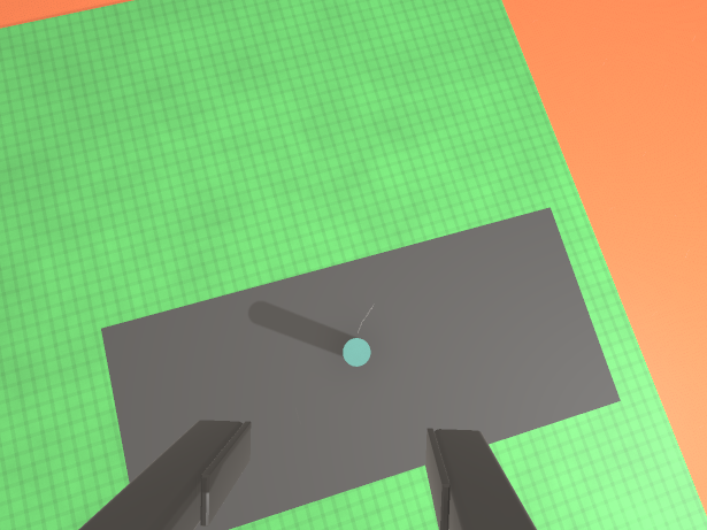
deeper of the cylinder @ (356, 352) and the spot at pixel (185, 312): the spot at pixel (185, 312)
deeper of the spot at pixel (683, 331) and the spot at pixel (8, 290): the spot at pixel (683, 331)
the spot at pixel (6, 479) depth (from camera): 37.6 cm
